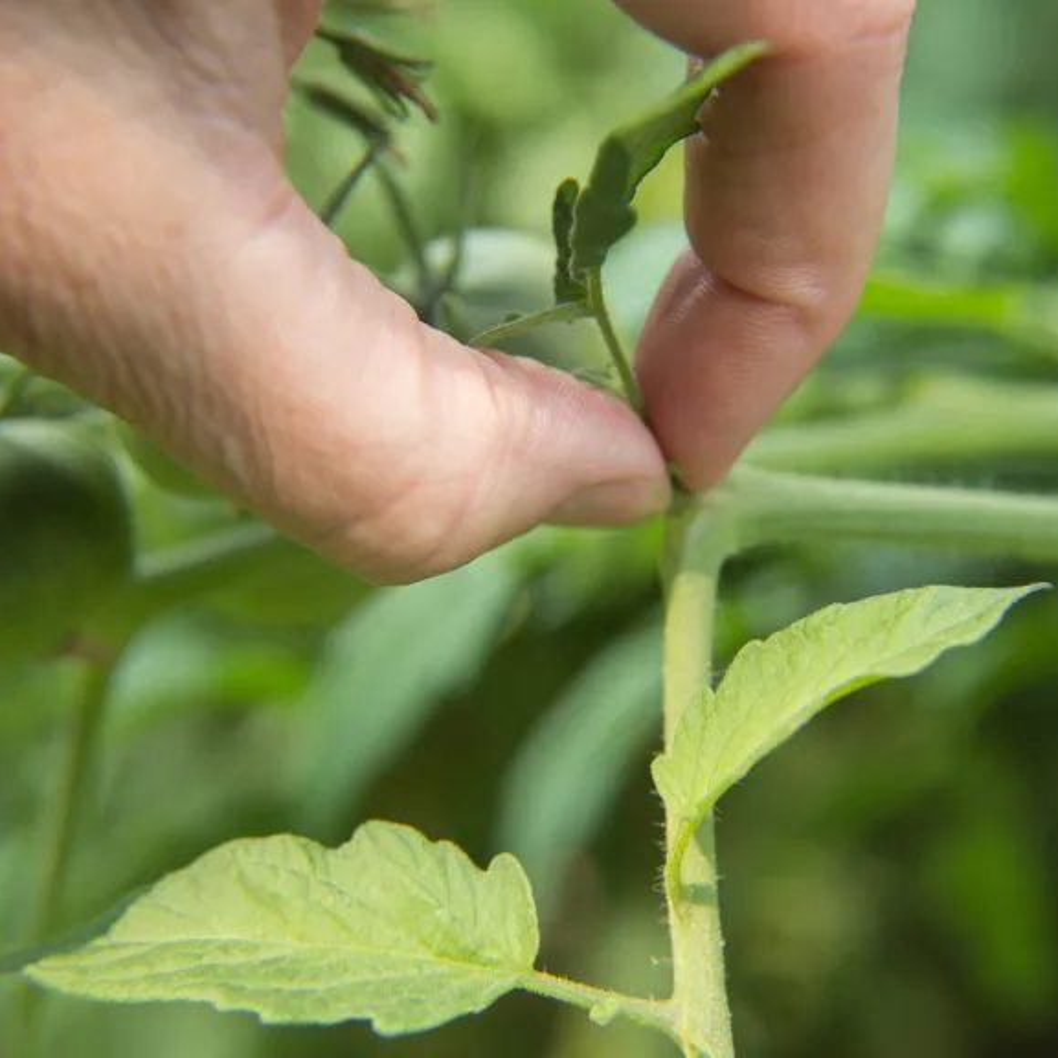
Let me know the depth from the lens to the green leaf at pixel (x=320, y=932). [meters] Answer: roughly 0.218 m
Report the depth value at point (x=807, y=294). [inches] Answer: roughly 9.5 in
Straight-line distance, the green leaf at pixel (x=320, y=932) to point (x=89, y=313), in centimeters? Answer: roughly 7.0 cm
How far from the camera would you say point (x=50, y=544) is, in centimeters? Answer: roughly 27.4 cm
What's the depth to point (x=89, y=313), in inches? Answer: roughly 7.9 in
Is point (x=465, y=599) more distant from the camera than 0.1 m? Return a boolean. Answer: true
